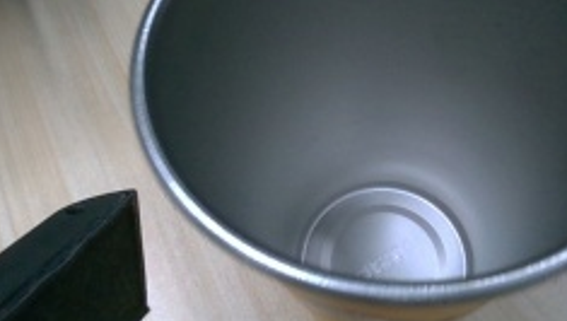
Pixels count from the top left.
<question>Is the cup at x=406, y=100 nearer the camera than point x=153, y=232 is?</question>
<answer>yes</answer>
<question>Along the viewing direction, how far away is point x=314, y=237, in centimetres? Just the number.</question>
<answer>16.7</answer>
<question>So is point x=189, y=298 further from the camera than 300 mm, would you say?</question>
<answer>no</answer>
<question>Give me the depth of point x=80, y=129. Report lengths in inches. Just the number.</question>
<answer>8.8</answer>
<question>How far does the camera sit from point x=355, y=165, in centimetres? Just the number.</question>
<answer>16.3</answer>
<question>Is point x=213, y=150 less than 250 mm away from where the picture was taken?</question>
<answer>yes</answer>
